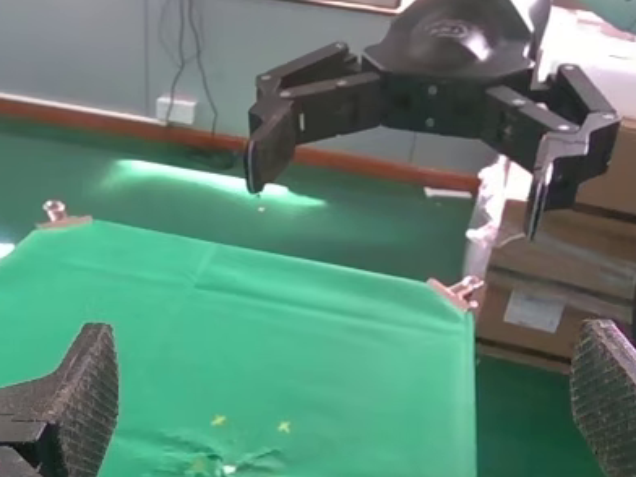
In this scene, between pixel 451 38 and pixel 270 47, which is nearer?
pixel 451 38

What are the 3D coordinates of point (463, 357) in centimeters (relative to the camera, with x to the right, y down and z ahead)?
(16.1, 13.3, 78.0)

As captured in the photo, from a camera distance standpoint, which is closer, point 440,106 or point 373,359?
point 440,106

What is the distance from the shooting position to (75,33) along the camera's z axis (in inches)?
116.84

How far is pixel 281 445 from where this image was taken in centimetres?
63.6

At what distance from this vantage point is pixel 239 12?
282.5 centimetres

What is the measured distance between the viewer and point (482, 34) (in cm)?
34.3

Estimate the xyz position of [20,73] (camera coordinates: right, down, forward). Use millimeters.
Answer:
(-1287, -706, 3090)

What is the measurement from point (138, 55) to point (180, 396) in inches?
99.71

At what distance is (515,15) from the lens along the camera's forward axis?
346 millimetres

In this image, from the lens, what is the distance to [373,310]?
845 mm

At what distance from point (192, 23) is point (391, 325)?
233.8 centimetres

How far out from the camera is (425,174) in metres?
3.005

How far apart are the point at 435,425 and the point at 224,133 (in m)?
2.504

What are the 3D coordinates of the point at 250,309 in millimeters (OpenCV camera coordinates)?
(-80, 84, 829)

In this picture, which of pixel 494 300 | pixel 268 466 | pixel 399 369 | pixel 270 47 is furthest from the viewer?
pixel 270 47

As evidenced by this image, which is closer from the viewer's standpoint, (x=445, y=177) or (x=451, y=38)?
(x=451, y=38)

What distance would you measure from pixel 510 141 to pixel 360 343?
0.488 m

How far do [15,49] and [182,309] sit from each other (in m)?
2.647

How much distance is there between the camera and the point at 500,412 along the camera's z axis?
5.784ft

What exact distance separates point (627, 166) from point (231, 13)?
68.09 inches

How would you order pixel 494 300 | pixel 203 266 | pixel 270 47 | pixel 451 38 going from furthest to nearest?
pixel 270 47
pixel 494 300
pixel 203 266
pixel 451 38

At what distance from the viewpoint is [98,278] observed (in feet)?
2.820
